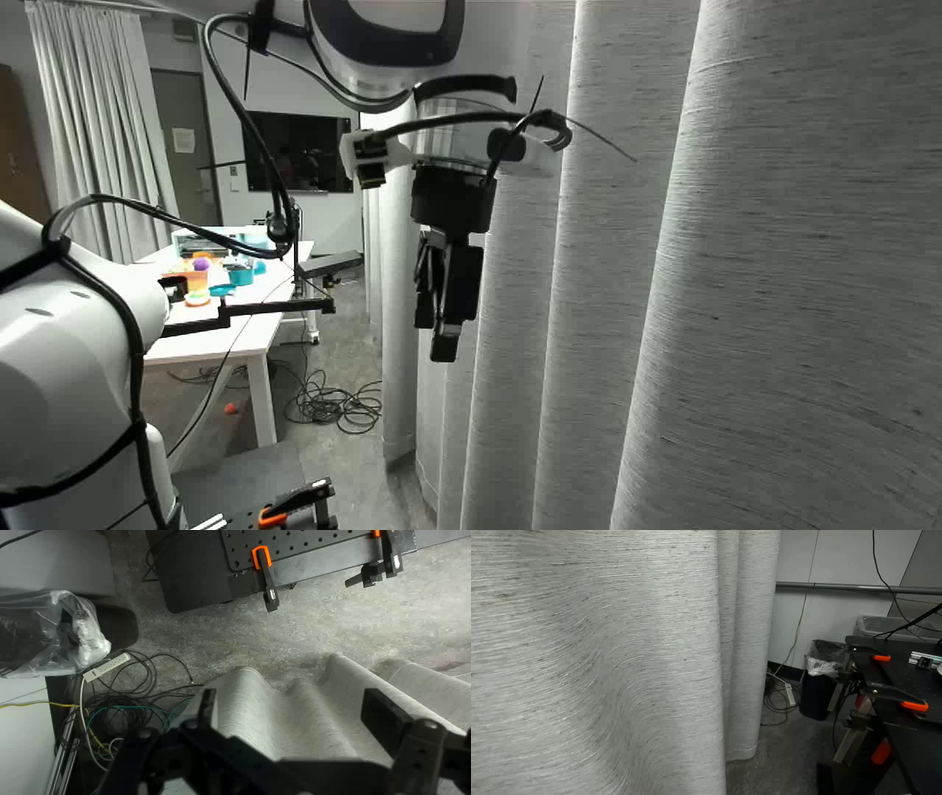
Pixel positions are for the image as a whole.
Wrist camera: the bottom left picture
The point at (x=447, y=759) appears at a camera distance of 4 inches.
